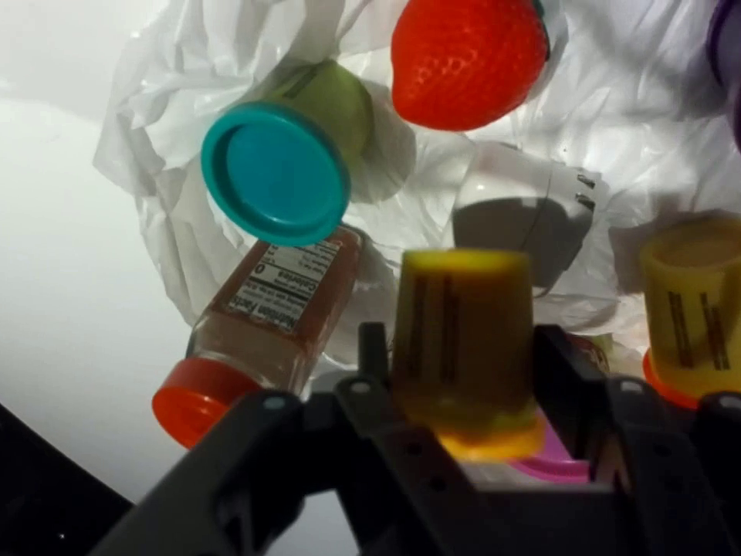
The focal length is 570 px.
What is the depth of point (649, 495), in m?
0.09
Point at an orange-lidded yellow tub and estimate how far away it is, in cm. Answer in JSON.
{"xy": [719, 309], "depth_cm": 17.9}
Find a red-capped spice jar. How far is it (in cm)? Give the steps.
Location: (271, 317)
Endpoints: (208, 303), (316, 365)
Size in the image = √((316 - 208)² + (365 - 303)²) = 125 px
True size ≈ 4.7 cm
Distance from the camera = focal length × true size / size in the image = 570 × 4.7 / 125 = 21.4 cm
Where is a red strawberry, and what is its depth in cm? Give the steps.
Location: (468, 62)
Endpoints: (391, 66), (549, 66)
Size in the image = 549 - 391 = 158 px
True size ≈ 4.6 cm
Distance from the camera = focal length × true size / size in the image = 570 × 4.6 / 158 = 16.6 cm
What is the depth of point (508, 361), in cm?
16.4
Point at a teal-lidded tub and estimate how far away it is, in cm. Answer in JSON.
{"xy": [279, 169], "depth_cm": 18.6}
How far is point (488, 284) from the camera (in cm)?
17.4
